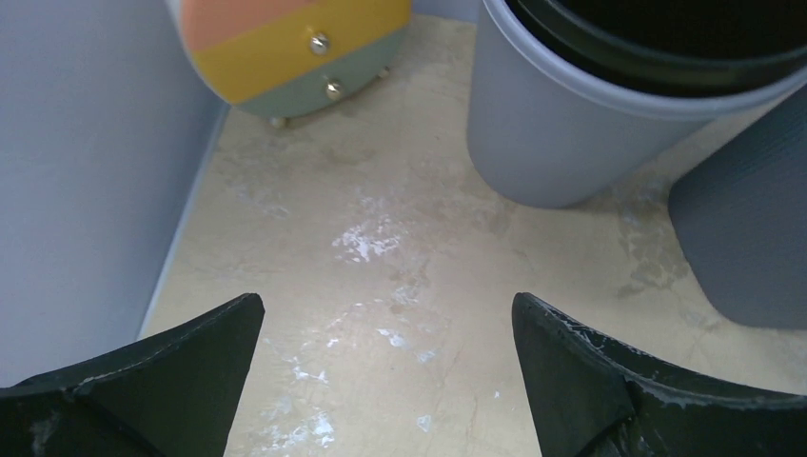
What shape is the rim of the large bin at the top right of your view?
Round
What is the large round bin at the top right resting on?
The scuffed beige floor
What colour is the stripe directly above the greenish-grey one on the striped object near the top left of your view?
Yellow
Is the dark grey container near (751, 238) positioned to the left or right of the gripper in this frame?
right
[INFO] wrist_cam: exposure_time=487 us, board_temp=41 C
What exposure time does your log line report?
The log line reports an exposure time of 487 us.
